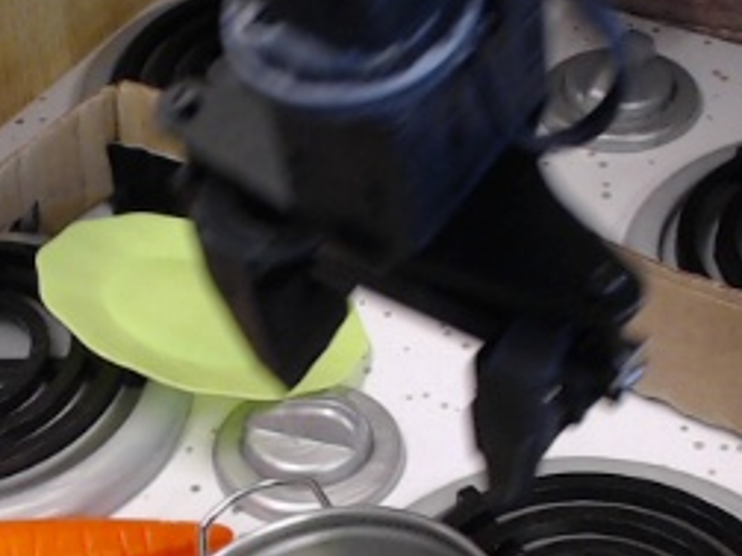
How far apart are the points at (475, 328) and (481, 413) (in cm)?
1.6
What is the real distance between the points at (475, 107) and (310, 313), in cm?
8.2
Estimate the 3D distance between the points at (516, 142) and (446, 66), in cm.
4.8
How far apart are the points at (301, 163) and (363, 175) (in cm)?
1.4
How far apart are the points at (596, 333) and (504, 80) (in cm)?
4.6
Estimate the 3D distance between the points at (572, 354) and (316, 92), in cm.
7.3
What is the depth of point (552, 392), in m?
0.319
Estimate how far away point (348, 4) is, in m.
0.262
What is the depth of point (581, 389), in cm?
32.1
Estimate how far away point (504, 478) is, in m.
0.348
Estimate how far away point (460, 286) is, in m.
0.327
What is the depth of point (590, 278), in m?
0.301
